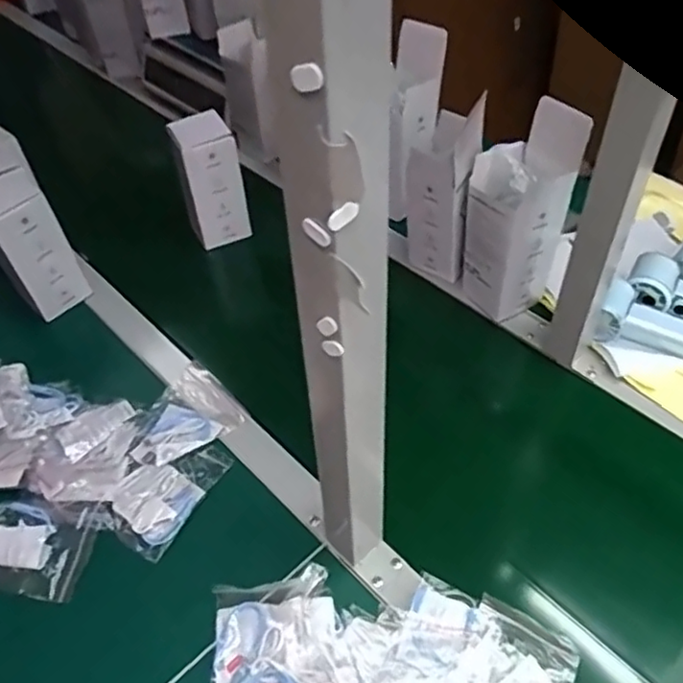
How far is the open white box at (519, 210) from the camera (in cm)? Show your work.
Edge pixels: (548, 96), (485, 314)
Physical size ~ 26.0 cm
Size in pixels = sqrt((548 - 485)**2 + (314 - 96)**2) = 227 px
Focal length ~ 640 px
Distance from the camera = focal length * physical size / size in pixels = 640 * 26.0 / 227 = 73.3 cm
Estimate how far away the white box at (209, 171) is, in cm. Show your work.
Edge pixels: (196, 114), (230, 244)
Physical size ~ 18.4 cm
Size in pixels = sqrt((230 - 196)**2 + (244 - 114)**2) = 134 px
Distance from the camera = focal length * physical size / size in pixels = 640 * 18.4 / 134 = 87.9 cm
